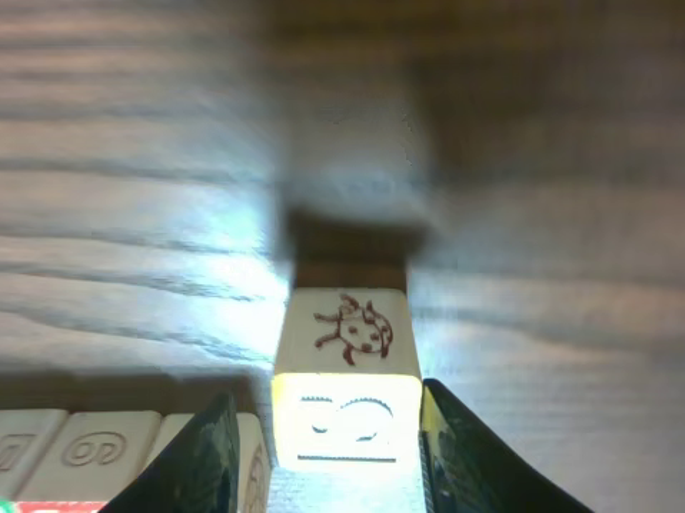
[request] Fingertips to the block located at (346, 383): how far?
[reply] 0.4 in.
